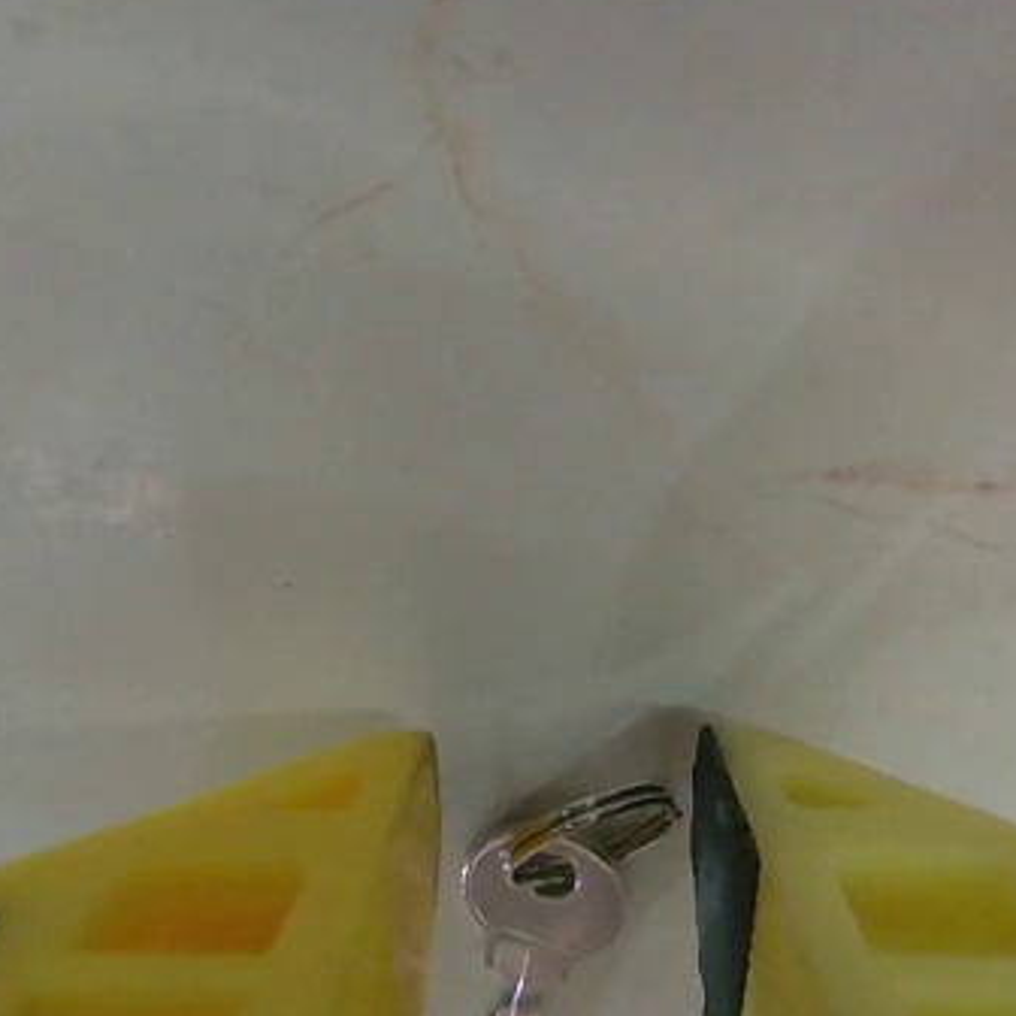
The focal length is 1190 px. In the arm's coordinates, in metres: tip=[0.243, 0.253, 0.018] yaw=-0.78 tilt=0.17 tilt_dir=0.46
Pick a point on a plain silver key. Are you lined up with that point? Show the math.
Plain silver key: at (566, 914)
Going straight down, the gripper lands at: (570, 762)
Error right in the picture ≈ 0.000 m
Error up in the picture ≈ -0.014 m
Picture right, in the arm's axes = (cos(yaw), sin(yaw)) = (cos(-0.78), sin(-0.78)) = (0.711, -0.703)
Picture up, in the arm's axes = (-sin(yaw), cos(yaw)) = (0.703, 0.711)
Move = error right × picture right + error up × picture up = 0.000 × (0.711, -0.703) + (-0.014) × (0.703, 0.711) = (-0.010, -0.010) m
Goal = tip + move = (0.243, 0.253) + (-0.010, -0.010) = (0.233, 0.243) m
Distance to move = √((-0.010)² + (-0.010)²) = 0.014 m
Lined up (within 0.02 m)? 0.014 < 0.02, so yes
